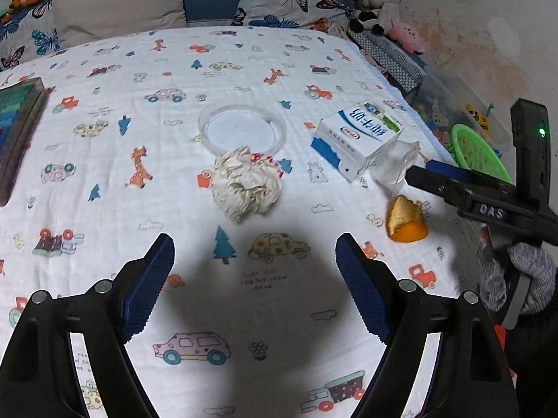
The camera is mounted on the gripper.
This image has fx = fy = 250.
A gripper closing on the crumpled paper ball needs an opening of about 56 millimeters.
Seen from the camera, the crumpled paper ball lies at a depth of 181 millimeters.
